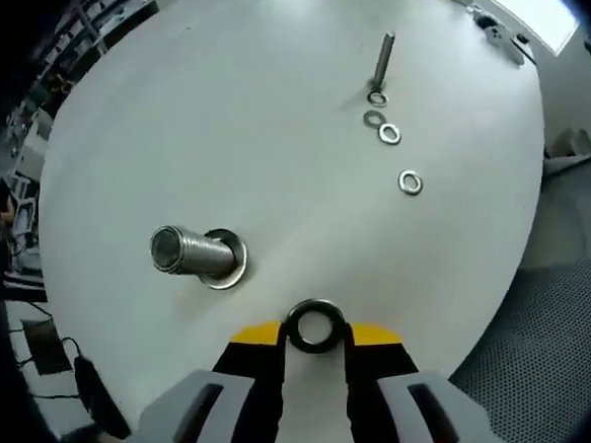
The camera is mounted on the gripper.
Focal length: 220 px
> Not the pixel distance, the real one: how far is the thick threaded stud near 189,251 from the white table near 278,134? In inches, please.
4.4
> the depth at the thick threaded stud near 189,251? In inches, please.
3.1
> Please report the distance between the lens and the spot at pixel 208,294. In inches, please.
5.1
> the depth at the spot at pixel 338,63? In inches, please.
6.7
> am i right that the spot at pixel 469,107 is further from camera than the thin bolt near 382,63
(yes/no)
Yes.
> How much distance lies between the spot at pixel 279,171 and the thin bolt near 382,63, point to point? In inches, please.
4.9
> More than 4.3 in between the camera and the white table near 278,134? (yes/no)
Yes.
